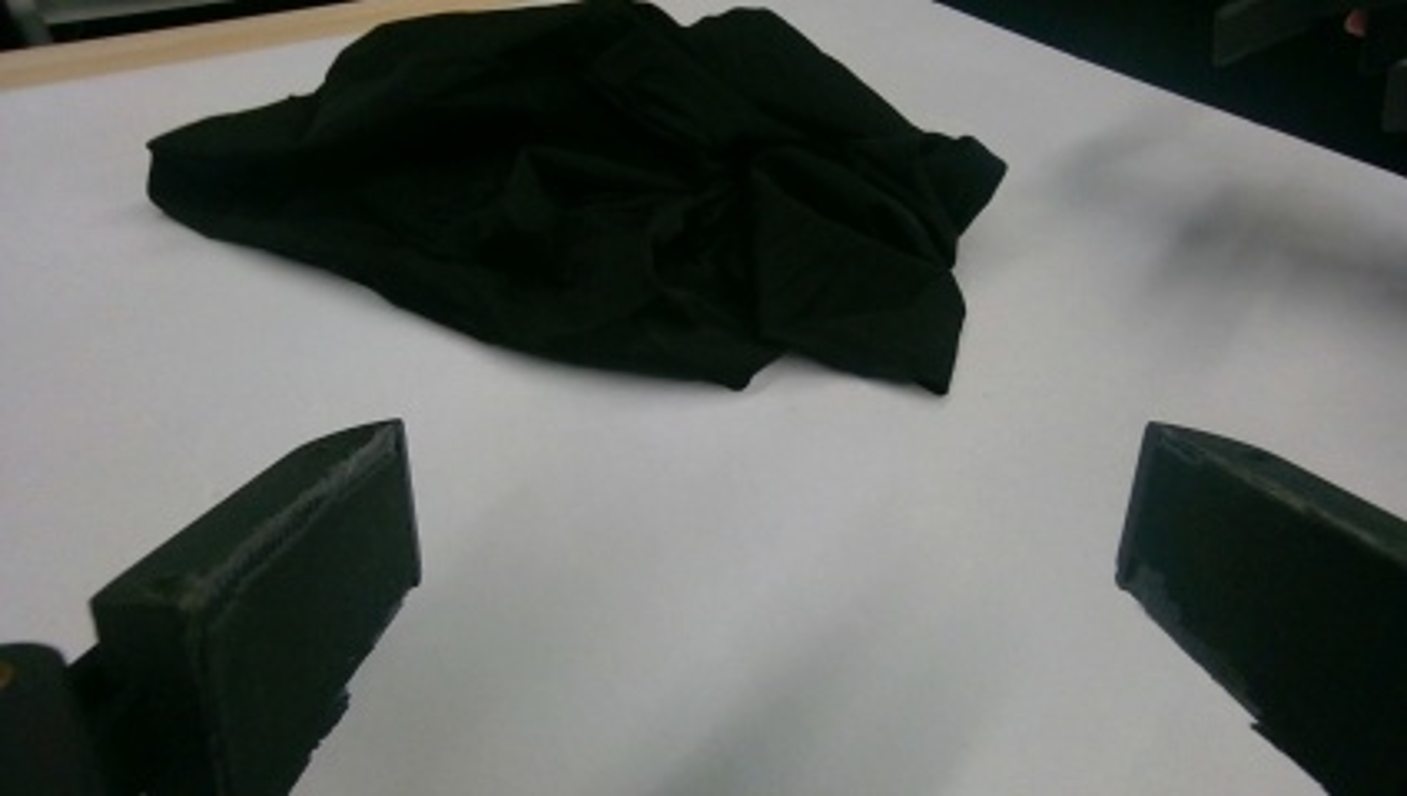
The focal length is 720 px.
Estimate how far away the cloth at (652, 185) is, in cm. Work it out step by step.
Real size ≈ 28.6 cm
Edges: (197, 123), (963, 228)
Size in pixels = √((963 − 197)² + (228 − 123)²) = 773 px
Depth = focal length × real size / size in pixels = 720 × 28.6 / 773 = 26.6 cm
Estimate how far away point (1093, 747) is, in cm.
17.4
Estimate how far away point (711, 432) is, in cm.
22.7
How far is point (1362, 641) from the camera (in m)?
0.063
